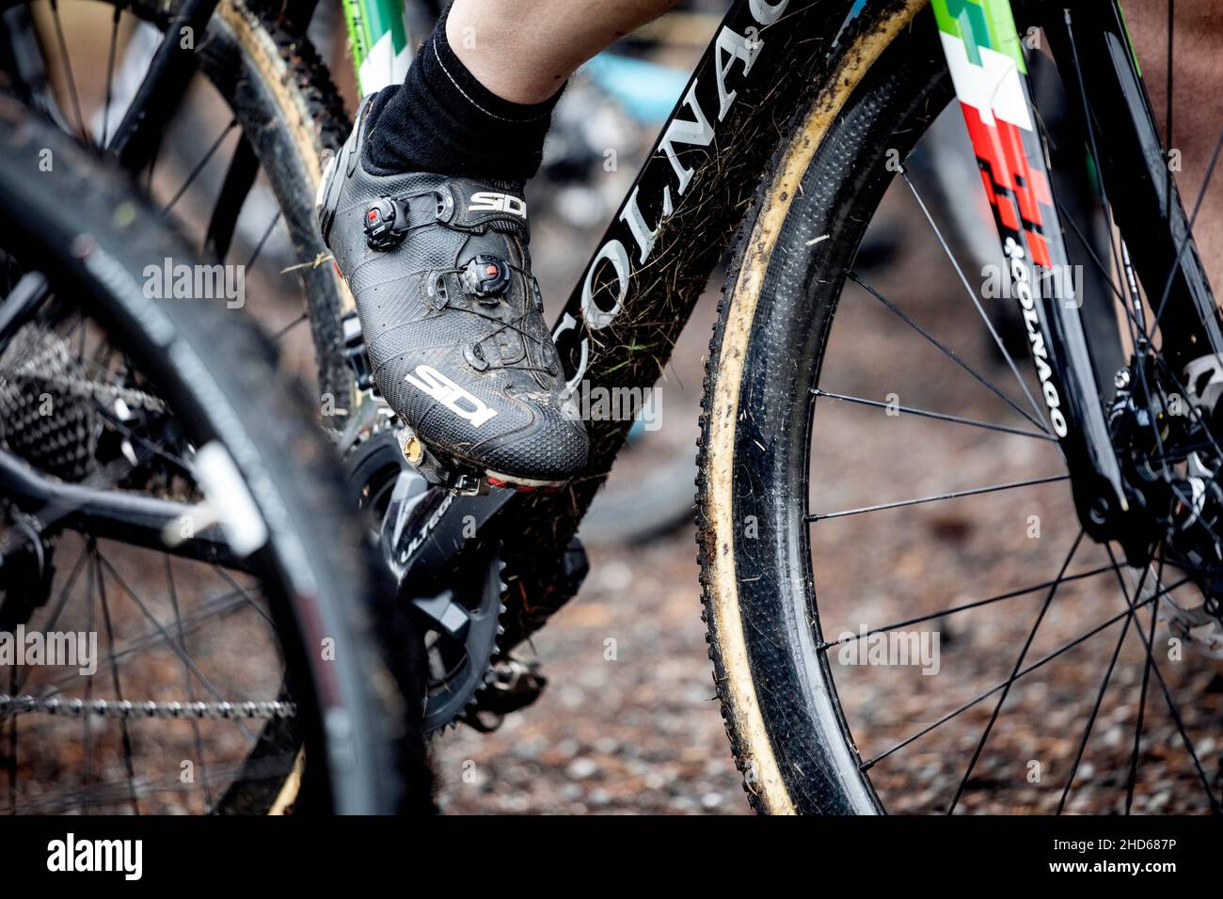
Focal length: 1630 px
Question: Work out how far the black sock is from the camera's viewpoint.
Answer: Around 41.3 inches.

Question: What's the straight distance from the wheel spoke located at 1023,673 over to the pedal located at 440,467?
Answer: About 15.9 inches, straight-line.

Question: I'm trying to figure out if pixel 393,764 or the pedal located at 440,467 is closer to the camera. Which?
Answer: Going with pixel 393,764.

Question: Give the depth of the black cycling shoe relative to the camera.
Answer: 42.0 inches.

